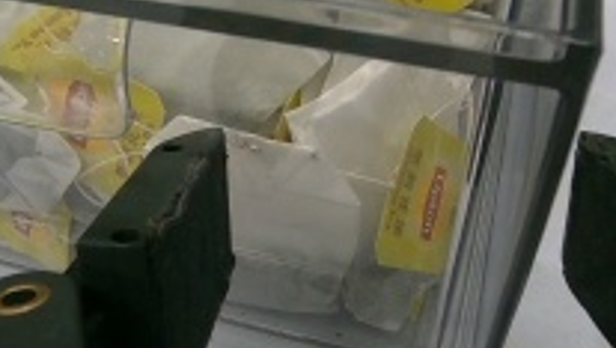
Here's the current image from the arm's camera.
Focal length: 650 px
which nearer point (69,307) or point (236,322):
point (69,307)
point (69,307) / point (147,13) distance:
1.2 inches
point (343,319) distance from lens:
5.6 inches
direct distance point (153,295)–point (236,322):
3.6 inches
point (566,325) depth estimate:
6.0 inches
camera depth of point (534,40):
1.9 inches
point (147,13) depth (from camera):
2.3 inches
